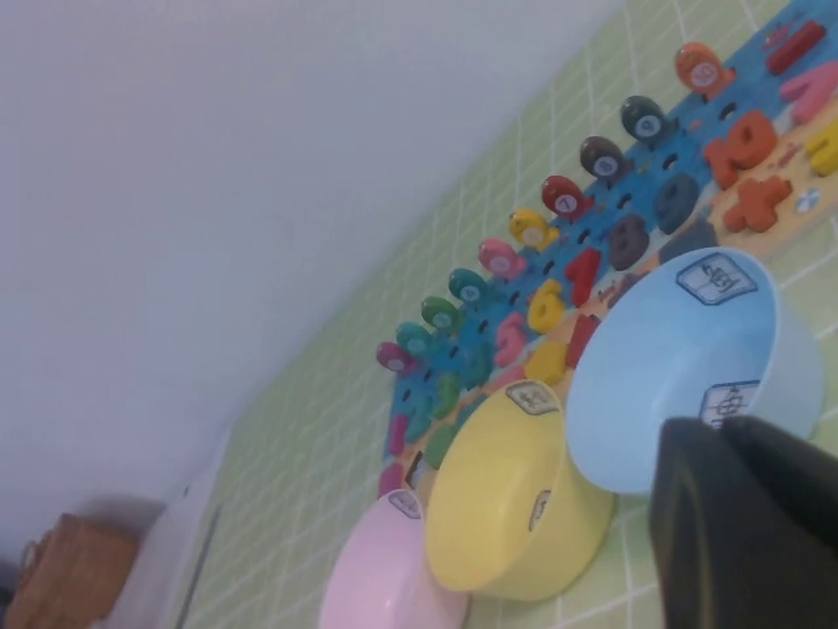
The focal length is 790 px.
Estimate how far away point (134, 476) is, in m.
1.299
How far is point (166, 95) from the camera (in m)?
0.862
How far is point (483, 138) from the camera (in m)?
0.854
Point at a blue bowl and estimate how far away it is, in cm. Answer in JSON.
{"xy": [655, 355], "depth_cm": 40.5}
